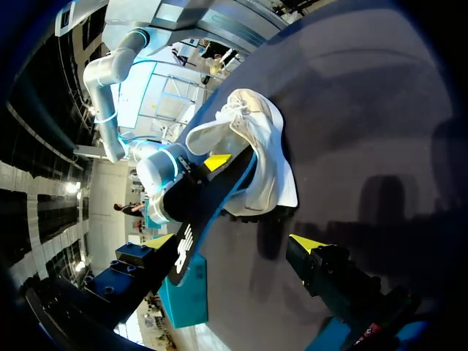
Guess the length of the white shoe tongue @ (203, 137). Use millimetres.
Probably 75 millimetres.
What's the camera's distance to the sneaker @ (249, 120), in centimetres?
It's roughly 23.5 centimetres from the lens.
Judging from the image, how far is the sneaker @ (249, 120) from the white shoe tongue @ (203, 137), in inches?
Somewhere around 3.1 inches.
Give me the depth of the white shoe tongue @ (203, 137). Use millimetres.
Estimated at 236 millimetres.
